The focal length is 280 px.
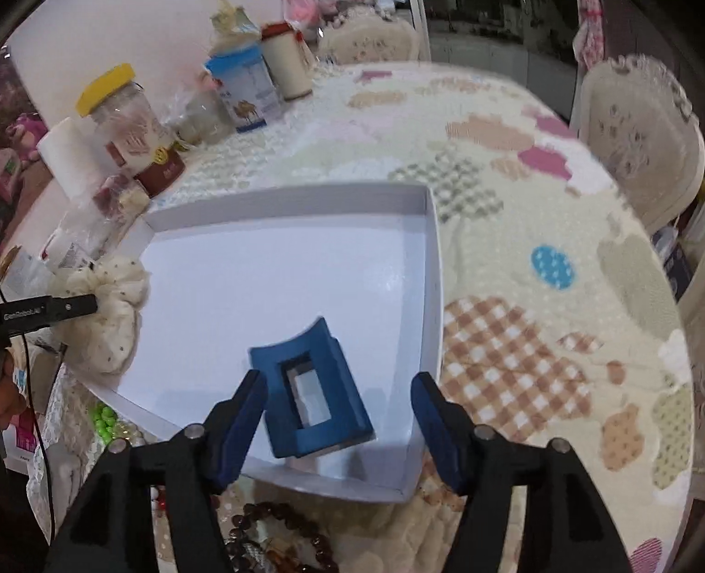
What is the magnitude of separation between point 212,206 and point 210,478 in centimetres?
26.7

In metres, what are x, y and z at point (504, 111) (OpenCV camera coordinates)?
(0.260, -0.299, 0.355)

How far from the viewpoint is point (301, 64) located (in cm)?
45.3

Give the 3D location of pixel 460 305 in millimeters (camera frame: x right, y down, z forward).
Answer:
(71, 12, 174)

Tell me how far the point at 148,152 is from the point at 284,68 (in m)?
0.319

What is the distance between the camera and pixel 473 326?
16.5 cm

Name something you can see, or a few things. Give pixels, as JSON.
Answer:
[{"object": "blue hair clip", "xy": [314, 386]}, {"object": "brown bead bracelet", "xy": [275, 535]}]

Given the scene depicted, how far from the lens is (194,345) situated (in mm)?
188

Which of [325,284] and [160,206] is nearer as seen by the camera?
[325,284]

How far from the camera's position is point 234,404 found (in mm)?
84

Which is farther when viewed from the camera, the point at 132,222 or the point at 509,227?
the point at 132,222

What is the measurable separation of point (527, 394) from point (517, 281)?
0.082 m

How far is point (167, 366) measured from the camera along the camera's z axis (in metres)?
0.181

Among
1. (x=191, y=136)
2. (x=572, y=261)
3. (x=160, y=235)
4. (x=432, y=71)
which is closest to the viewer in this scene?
(x=572, y=261)

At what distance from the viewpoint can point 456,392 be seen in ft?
0.473

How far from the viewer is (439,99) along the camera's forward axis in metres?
0.397

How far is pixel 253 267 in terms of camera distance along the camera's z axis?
0.223 m

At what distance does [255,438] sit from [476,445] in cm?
13.0
